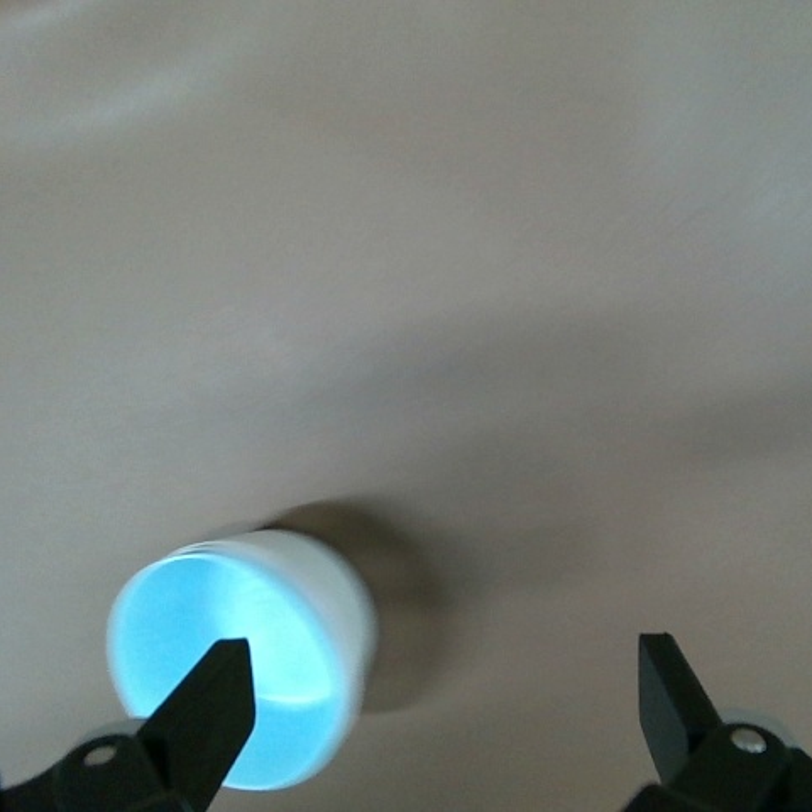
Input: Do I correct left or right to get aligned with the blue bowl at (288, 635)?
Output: left
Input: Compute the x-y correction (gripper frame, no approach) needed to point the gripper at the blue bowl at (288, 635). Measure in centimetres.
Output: left 9.1 cm, down 7.6 cm
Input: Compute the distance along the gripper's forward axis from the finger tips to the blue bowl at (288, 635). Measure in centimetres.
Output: 16.5 cm
